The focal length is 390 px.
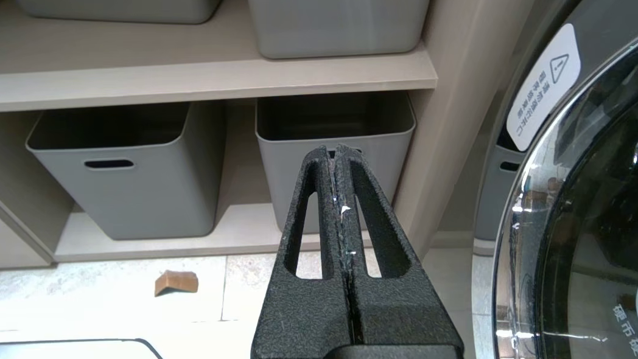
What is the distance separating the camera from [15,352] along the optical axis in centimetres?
48.7

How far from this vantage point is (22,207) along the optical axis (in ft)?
2.297

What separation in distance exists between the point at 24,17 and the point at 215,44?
355 mm

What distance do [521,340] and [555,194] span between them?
0.150m

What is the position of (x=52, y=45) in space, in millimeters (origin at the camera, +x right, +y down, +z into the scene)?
(-414, -207, 583)

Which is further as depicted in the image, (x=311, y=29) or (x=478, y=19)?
(x=311, y=29)

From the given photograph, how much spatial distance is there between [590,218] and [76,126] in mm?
787

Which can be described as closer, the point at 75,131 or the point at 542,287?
the point at 542,287

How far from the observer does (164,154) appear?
2.039ft

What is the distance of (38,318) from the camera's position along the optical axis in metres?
0.763

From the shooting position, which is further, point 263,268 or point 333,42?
point 263,268

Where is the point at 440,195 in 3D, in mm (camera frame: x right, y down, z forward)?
(190, 24, 628)

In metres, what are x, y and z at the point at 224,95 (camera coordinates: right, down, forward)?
(-0.126, -0.114, 0.521)

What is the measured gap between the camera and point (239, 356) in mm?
727

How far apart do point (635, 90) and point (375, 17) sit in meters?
0.333

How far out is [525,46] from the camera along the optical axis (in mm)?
415

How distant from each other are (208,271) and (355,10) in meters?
0.599

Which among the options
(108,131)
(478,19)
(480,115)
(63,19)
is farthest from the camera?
(108,131)

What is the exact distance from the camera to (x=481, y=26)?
1.326 feet

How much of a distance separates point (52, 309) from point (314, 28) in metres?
0.755

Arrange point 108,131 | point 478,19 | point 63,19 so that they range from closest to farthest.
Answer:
point 478,19, point 63,19, point 108,131

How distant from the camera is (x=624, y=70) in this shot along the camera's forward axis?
222 mm

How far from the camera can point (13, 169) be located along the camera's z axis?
683 mm
